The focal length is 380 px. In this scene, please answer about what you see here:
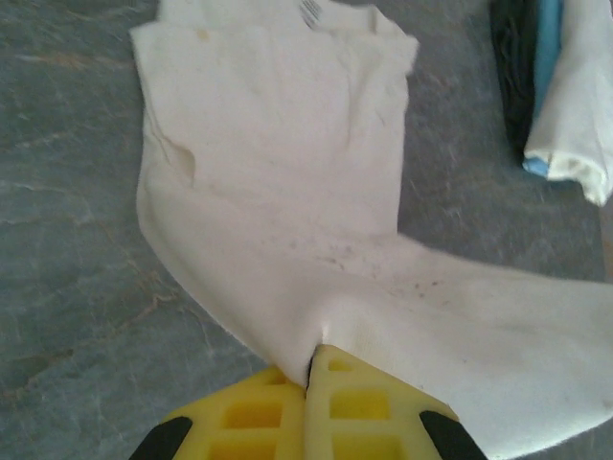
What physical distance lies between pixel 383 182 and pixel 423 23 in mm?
208

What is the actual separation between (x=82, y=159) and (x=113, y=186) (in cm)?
2.4

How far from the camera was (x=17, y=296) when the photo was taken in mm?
211

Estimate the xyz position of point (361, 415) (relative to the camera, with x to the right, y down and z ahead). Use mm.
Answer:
(11, 35, 72)

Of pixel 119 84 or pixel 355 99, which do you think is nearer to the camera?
pixel 119 84

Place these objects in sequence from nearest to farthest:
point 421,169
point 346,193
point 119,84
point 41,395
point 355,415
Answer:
1. point 355,415
2. point 41,395
3. point 119,84
4. point 346,193
5. point 421,169

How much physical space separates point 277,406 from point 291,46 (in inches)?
12.59

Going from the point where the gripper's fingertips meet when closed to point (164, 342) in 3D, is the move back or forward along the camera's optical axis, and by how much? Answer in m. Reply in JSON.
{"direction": "forward", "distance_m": 0.153}

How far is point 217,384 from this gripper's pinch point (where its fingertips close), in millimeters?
192

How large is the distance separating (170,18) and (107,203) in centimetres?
14.5

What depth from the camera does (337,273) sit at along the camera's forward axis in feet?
0.968

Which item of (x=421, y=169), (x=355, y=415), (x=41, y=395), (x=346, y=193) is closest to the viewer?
(x=355, y=415)

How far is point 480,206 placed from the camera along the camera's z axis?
436 mm

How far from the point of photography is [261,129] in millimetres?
300

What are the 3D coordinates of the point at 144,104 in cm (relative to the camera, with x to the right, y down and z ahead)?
(-10.8, -8.7, 25.8)

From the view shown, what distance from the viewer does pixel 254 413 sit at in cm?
7.2

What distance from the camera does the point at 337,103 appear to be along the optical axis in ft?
1.123

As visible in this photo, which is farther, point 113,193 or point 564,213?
point 564,213

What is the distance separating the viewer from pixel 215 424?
63 millimetres

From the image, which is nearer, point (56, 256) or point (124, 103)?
point (56, 256)

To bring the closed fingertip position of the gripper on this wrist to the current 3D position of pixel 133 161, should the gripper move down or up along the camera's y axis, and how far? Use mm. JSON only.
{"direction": "up", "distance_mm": 81}

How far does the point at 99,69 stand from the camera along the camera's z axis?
245mm

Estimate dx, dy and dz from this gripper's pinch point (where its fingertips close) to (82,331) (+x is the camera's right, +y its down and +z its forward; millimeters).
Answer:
(-133, 25, 131)

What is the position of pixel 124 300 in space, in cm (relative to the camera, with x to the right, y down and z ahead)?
(-11.3, 4.4, 23.8)

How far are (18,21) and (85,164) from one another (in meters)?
0.092

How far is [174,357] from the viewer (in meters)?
0.249

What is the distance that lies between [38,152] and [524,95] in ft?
1.701
